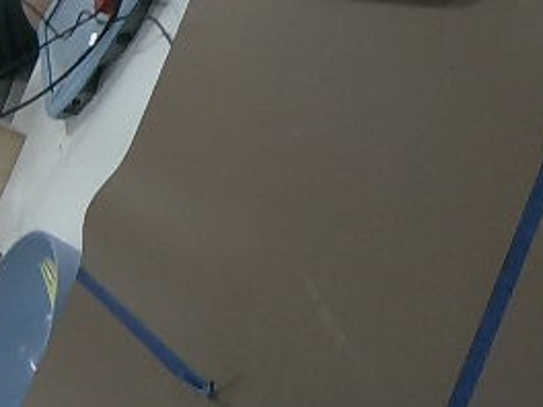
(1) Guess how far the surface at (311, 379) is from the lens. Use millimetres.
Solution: Roughly 447 millimetres.
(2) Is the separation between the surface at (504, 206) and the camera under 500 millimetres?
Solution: yes
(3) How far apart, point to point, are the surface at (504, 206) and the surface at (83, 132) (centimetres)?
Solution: It's about 79.3 centimetres.
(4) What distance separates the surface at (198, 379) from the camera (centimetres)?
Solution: Around 52.8 centimetres.
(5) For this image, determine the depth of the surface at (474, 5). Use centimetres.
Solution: It's about 43.0 centimetres away.
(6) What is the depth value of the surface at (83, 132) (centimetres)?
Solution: 110.4 centimetres.
